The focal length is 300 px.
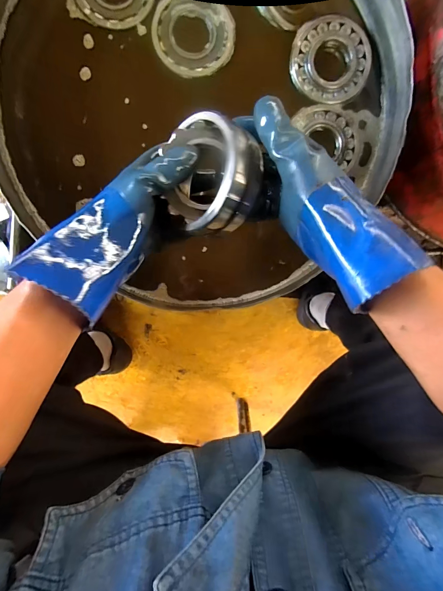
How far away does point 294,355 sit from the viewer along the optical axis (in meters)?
0.876

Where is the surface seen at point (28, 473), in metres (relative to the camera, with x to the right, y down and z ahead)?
(-0.203, 0.187, 0.313)

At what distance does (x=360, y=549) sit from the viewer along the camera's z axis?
0.226 meters

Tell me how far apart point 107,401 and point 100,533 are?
65.7 cm

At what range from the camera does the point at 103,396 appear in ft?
2.681

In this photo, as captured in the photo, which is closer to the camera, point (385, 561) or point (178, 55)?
point (385, 561)

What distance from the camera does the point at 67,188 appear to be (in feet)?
1.439

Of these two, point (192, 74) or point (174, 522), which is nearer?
point (174, 522)

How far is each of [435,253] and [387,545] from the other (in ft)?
2.885

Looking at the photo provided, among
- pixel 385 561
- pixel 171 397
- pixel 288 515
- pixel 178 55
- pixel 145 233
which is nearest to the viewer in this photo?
pixel 385 561

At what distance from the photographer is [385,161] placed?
17.44 inches

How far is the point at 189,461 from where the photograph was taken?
0.246 meters

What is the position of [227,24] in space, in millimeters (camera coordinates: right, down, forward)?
(8, -393, 432)

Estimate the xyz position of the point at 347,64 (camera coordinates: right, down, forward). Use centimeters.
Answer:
(19.2, -35.0, 45.1)

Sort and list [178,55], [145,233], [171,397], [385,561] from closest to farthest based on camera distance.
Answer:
[385,561] < [145,233] < [178,55] < [171,397]

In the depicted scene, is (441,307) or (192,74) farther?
(192,74)

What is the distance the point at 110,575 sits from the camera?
0.189 meters

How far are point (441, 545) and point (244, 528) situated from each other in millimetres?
123

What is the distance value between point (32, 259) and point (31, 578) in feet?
0.708

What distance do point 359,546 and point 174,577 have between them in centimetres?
14.9

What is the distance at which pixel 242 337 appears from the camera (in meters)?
0.827

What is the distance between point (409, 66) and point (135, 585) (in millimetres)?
620

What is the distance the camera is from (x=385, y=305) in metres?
0.279
